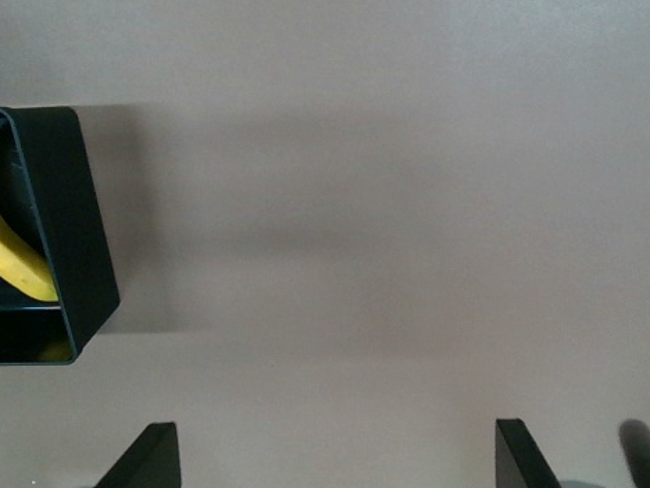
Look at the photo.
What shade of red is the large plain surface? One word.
Grey
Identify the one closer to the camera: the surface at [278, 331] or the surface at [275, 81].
the surface at [275, 81]
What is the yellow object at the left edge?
It is a banana, partly cut off by the edge of the photo.
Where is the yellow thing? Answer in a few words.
Inside the dark box
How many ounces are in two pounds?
There are 32 ounces in two pounds.
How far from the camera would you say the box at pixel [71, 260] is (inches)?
21 inches
